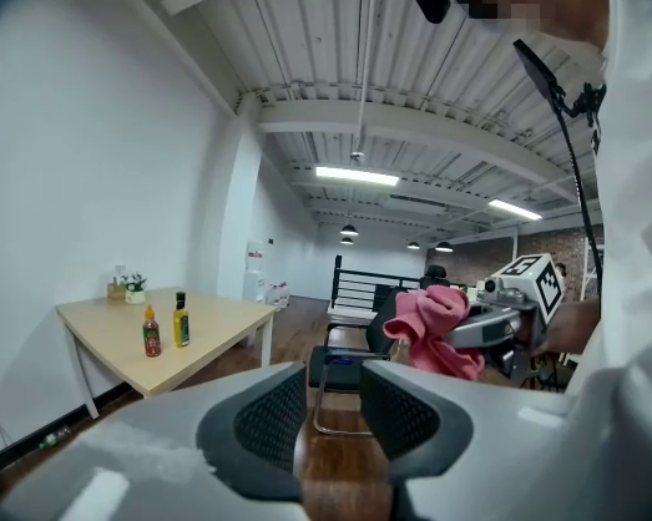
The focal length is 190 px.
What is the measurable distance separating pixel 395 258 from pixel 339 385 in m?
4.582

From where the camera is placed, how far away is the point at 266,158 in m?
2.661

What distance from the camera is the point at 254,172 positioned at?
82.64 inches

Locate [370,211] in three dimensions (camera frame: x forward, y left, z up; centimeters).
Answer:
(493.3, -121.2, 133.7)

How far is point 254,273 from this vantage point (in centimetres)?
242.5

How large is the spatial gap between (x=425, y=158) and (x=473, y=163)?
0.806 metres

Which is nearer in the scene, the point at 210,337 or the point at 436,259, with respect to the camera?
the point at 210,337

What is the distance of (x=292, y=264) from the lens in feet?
15.729

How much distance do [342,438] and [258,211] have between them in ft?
9.725

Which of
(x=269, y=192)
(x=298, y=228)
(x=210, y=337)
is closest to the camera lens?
(x=210, y=337)

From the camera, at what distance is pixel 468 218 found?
14.208 feet

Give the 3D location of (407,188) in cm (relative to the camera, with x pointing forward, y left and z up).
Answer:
(357.8, -166.5, 148.6)

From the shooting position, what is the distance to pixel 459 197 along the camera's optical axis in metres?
3.474

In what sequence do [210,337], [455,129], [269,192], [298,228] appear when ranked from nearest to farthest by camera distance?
1. [210,337]
2. [455,129]
3. [269,192]
4. [298,228]

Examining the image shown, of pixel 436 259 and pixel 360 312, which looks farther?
pixel 436 259

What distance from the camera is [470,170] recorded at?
8.564ft

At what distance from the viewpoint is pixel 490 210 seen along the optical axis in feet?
11.131

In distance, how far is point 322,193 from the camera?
474.3cm

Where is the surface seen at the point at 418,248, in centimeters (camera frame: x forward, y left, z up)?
(501.5, -261.1, 34.3)

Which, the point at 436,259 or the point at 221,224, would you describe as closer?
the point at 221,224

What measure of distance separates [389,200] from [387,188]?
47.0 centimetres

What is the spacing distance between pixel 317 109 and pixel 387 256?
13.396 feet

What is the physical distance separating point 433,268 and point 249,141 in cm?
292.9
